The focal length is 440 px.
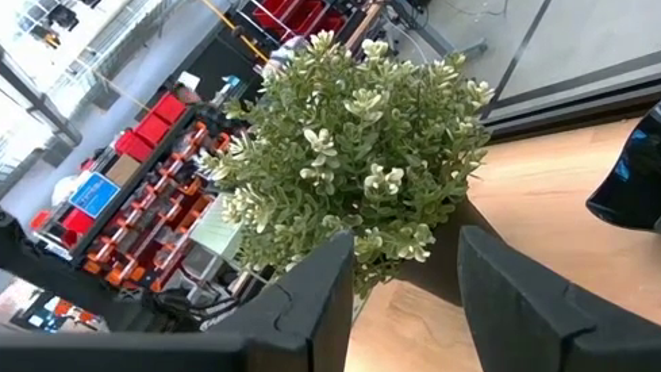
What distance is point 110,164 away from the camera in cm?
214.2

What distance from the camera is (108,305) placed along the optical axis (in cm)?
67.4

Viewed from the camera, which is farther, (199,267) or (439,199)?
(199,267)

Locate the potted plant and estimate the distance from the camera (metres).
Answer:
[360, 156], 0.244 metres

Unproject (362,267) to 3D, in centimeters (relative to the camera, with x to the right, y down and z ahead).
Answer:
(2.0, 4.7, 25.9)

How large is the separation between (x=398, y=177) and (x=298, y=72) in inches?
3.61

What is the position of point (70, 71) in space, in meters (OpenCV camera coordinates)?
(-2.026, -0.904, 3.507)

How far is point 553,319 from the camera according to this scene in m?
0.061

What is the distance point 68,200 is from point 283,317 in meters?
2.394

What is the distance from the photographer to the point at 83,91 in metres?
3.579

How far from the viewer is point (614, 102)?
310 millimetres

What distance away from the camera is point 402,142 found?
9.83 inches

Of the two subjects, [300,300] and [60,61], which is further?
[60,61]

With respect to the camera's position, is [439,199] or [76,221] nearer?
[439,199]

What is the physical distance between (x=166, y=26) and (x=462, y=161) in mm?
3935

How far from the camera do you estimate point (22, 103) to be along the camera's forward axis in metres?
3.233

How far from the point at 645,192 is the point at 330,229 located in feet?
0.612

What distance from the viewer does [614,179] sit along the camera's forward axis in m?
0.245
